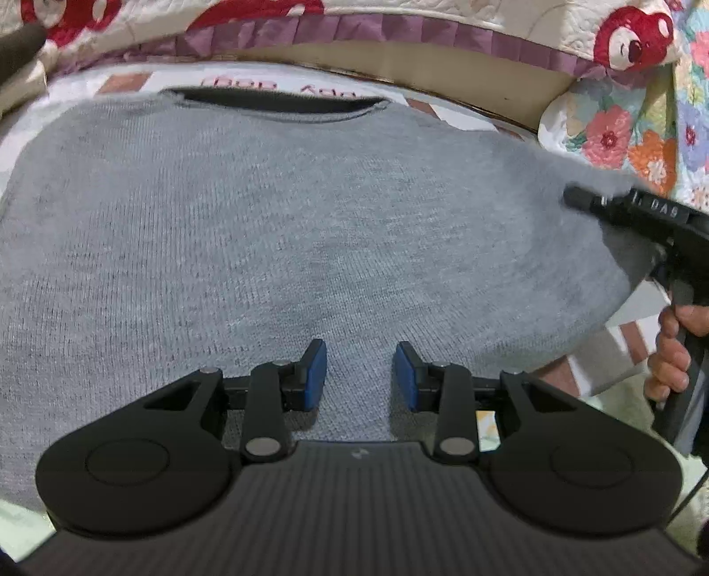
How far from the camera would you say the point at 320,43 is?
39.6cm

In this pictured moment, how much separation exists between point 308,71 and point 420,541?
50.3 cm

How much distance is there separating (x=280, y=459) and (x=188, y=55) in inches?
20.57

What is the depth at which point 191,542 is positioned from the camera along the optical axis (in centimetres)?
3.5

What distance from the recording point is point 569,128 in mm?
545

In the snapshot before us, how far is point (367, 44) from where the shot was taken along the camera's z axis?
409mm

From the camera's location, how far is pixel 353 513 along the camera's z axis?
0.045 meters

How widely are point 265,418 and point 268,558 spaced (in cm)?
4.0

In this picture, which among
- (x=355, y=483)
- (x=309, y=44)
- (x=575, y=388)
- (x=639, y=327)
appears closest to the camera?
(x=355, y=483)

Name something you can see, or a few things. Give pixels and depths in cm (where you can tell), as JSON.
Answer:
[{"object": "purple frill", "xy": [399, 31], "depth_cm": 39.4}, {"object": "floral quilt", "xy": [629, 132], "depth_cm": 52.5}, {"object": "grey knit sweater", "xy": [275, 231]}]

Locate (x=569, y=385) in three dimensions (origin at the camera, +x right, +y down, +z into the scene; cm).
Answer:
(18.0, 9.1, 23.5)

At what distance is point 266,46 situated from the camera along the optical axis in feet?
1.257

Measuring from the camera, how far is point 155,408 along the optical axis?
74 millimetres

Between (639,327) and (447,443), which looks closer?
(447,443)

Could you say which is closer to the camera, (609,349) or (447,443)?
(447,443)

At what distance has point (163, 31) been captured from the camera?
31.3 centimetres

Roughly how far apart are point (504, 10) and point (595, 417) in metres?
0.576

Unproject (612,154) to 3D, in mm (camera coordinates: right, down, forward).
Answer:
(579, -285, 562)
